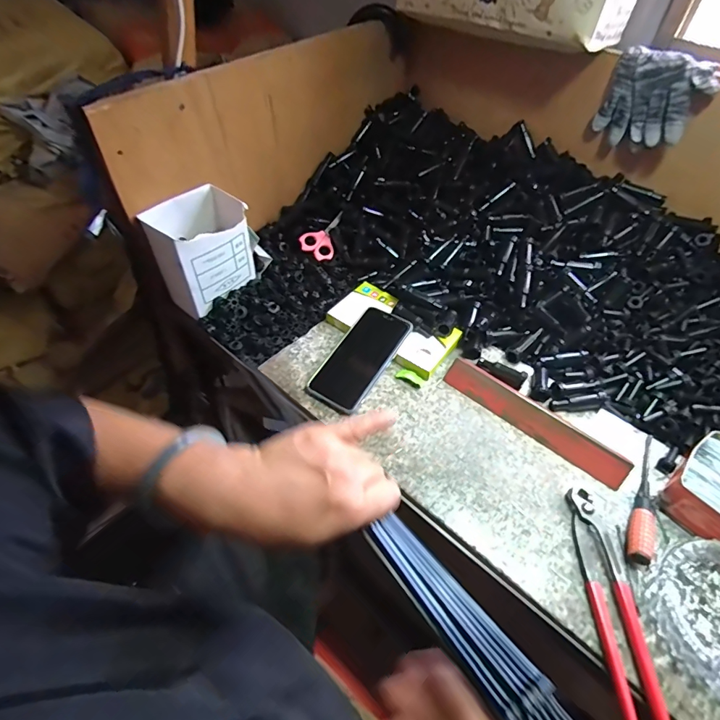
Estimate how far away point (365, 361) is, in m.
0.553
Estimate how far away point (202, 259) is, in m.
0.577
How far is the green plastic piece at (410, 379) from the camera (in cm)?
55.9
